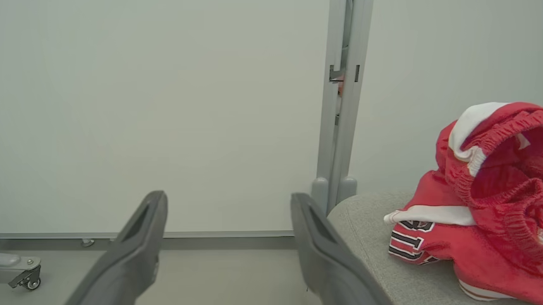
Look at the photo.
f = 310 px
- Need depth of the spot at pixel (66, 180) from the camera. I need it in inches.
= 28.6
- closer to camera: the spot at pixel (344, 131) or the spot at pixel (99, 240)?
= spot at pixel (344, 131)
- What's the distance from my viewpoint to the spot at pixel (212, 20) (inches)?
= 25.0
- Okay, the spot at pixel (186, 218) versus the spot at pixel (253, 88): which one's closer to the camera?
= spot at pixel (253, 88)
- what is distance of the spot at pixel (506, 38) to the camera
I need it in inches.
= 27.6
